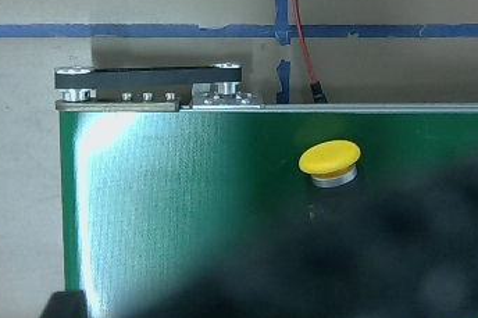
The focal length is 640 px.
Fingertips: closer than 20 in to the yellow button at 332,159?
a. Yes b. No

a

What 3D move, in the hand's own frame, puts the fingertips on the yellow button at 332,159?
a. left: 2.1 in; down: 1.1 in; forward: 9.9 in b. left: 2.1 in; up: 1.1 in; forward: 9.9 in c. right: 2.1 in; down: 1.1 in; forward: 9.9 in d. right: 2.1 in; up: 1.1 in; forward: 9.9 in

c

